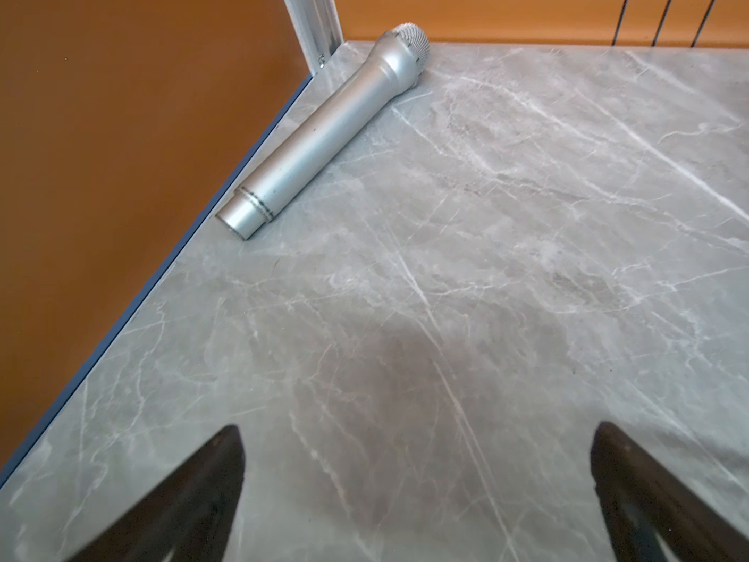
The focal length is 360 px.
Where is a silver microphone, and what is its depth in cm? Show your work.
Position in the image: (390, 69)
Endpoints: (235, 231), (423, 33)
Size in pixels = sqrt((423 - 235)**2 + (231 - 33)**2) = 273 px
True size ~ 22.4 cm
Distance = focal length * true size / size in pixels = 360 * 22.4 / 273 = 29.5 cm
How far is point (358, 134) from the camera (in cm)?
31.1
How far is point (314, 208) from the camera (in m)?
0.27
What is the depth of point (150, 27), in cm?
25.9
